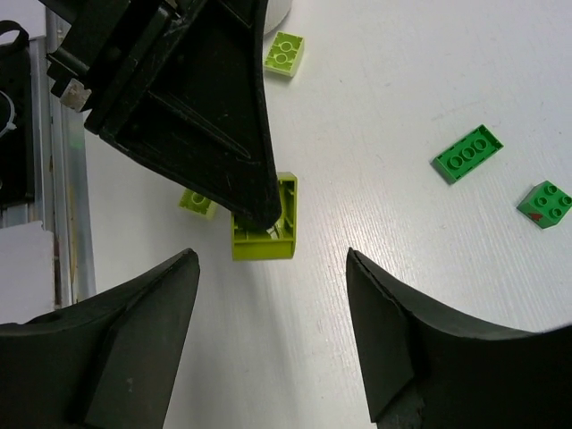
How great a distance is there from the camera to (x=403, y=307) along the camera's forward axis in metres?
0.09

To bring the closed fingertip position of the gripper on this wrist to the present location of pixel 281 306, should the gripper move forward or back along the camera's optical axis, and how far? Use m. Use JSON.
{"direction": "forward", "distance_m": 0.185}

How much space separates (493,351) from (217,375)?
0.32 m

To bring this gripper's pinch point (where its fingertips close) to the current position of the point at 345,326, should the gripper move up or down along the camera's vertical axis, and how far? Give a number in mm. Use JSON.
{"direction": "down", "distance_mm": 83}

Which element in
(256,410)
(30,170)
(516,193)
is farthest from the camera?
(30,170)

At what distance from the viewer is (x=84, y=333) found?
0.220 ft

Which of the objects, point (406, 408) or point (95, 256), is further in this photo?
point (95, 256)

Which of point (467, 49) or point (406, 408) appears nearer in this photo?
point (406, 408)

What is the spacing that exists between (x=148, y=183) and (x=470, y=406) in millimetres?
368

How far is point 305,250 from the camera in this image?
346mm

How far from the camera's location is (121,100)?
0.392 ft

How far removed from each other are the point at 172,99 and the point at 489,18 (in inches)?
16.95

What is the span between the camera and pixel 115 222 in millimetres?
363

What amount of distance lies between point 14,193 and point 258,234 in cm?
33.0

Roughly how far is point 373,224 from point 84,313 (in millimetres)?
301

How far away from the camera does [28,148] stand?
1.254 feet

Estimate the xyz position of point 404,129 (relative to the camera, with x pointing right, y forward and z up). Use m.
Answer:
(0.126, 0.372, 0.097)

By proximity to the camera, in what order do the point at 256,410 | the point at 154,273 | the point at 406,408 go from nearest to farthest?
the point at 406,408
the point at 154,273
the point at 256,410

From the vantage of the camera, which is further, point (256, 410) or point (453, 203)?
point (453, 203)

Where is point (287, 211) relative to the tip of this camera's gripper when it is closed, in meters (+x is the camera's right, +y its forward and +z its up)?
(0.007, 0.037, 0.021)

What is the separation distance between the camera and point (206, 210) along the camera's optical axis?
33.9 cm

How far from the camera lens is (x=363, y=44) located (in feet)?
1.31

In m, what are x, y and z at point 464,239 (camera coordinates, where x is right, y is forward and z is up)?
(0.174, 0.340, -0.020)

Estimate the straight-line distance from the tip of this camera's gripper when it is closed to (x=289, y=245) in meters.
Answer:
0.04

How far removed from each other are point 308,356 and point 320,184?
167mm

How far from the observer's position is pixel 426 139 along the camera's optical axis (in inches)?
14.48

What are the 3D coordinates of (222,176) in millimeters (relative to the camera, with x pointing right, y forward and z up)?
(-28, 150, 19)
